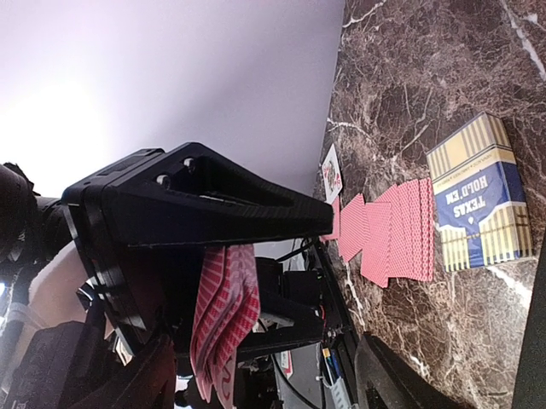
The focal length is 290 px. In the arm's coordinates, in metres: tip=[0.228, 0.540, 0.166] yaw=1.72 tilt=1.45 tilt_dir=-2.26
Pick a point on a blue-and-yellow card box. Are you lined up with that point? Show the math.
Blue-and-yellow card box: at (476, 182)
Where the gripper would land if lowered straight down: (266, 353)
Gap right in the picture ≈ -0.002 m
Gap up in the picture ≈ 0.080 m
Picture right, in the arm's axes = (cos(yaw), sin(yaw)) = (cos(1.72), sin(1.72)) = (-0.149, 0.989)
Picture up, in the arm's axes = (-sin(yaw), cos(yaw)) = (-0.989, -0.149)
Move = gap right · picture right + gap up · picture up = -0.002 · (-0.149, 0.989) + 0.080 · (-0.989, -0.149) = (-0.079, -0.014) m
Target = tip + move = (0.228, 0.540) + (-0.079, -0.014) = (0.149, 0.526) m
Length of the move = √((-0.079)² + (-0.014)²) = 0.080 m
Lined up (within 0.02 m)? 0.080 ≥ 0.02, so no
